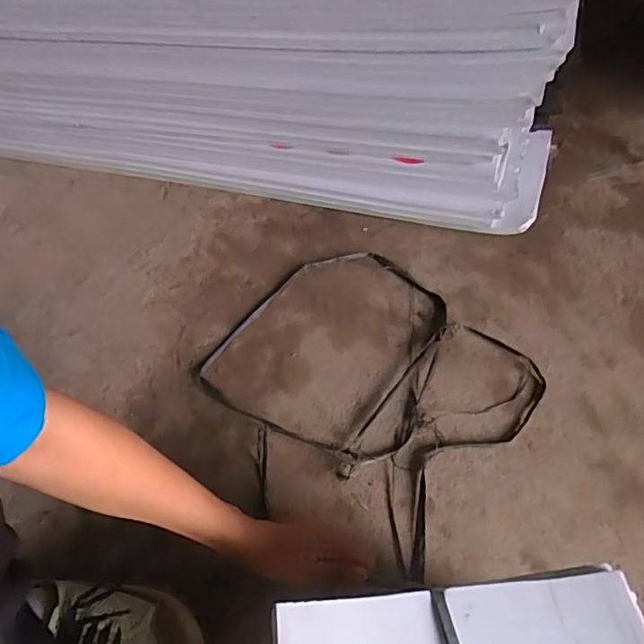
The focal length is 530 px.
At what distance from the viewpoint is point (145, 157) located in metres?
0.942

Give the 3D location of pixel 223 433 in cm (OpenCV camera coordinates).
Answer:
(-12.6, 13.8, 63.7)

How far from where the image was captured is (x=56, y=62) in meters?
0.848

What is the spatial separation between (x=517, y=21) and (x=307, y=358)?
0.467 meters

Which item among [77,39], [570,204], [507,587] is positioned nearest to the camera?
[507,587]

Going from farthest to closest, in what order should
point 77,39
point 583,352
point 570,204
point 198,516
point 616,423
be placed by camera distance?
point 570,204, point 77,39, point 583,352, point 616,423, point 198,516

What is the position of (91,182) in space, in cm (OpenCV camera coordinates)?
(-45.7, -27.4, 98.4)

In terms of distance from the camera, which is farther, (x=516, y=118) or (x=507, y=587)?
(x=516, y=118)

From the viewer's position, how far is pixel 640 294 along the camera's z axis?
2.578ft

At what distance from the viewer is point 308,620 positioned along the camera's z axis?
330 millimetres

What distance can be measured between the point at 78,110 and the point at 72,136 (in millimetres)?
70

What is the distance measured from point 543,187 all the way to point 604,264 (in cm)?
17.6

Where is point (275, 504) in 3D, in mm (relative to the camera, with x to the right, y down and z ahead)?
(-56, 202, 580)

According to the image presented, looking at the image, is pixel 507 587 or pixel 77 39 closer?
pixel 507 587

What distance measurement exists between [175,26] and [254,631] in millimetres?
780

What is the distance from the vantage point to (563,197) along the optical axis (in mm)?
916

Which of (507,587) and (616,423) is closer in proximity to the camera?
(507,587)

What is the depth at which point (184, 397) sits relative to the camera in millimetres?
663

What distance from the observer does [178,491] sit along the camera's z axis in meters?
0.384

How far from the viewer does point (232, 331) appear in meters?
0.726

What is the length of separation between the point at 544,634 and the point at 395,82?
0.651m

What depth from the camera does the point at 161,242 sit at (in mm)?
874

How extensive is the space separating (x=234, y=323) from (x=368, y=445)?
0.834 ft
